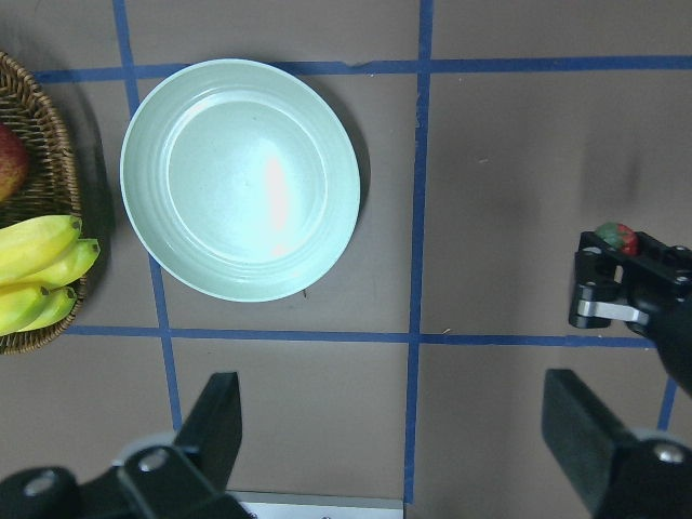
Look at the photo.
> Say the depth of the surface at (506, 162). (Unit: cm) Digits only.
41.4
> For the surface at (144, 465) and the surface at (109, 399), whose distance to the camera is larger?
surface at (109, 399)
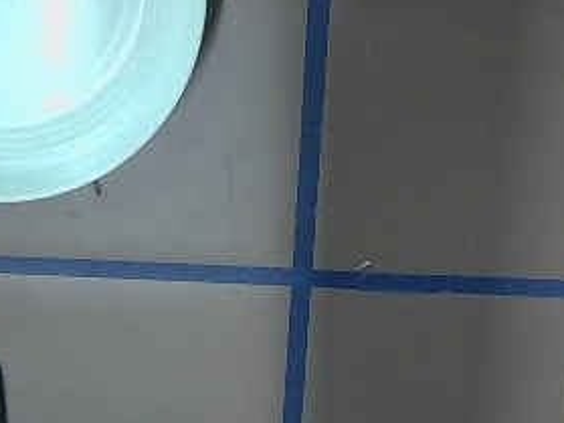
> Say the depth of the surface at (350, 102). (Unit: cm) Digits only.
43.5
